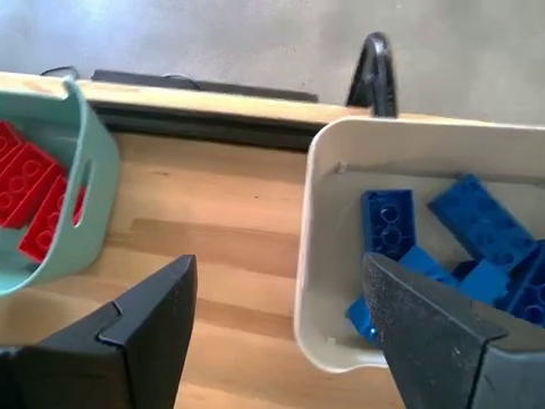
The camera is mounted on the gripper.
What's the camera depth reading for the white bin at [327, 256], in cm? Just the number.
28.2
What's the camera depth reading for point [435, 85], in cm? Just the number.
121.1
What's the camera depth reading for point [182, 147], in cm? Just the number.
30.9
